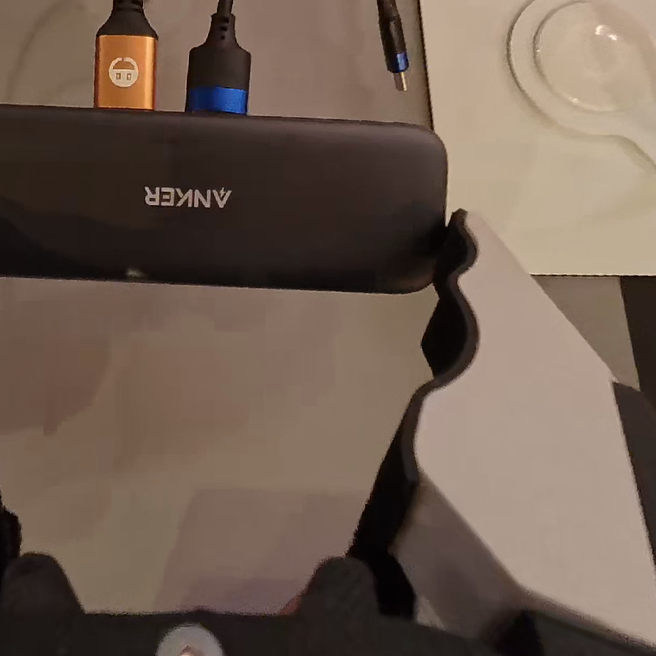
Input: Which is at a greater distance from the camera, pixel column 271, row 401 or pixel column 125, row 124?
Output: Pixel column 271, row 401
Input: Which of pixel column 494, row 636 and pixel column 106, row 335 is at the front, depth-wise?
Output: Pixel column 494, row 636
Input: Of the two, pixel column 355, row 374 and pixel column 612, row 32, which one is farther back?
Output: Pixel column 612, row 32
Input: From this vantage point, how far off is pixel column 259, row 108? (Unit: centimeters) Round it.
Output: 30 centimetres
Input: Pixel column 259, row 108 is how far from pixel column 106, row 335? (Unit: centimeters) Round it.
Output: 14 centimetres
Input: How far is pixel column 612, row 32 located from pixel column 271, row 401? (Unit: centimeters) Round it.
Output: 26 centimetres
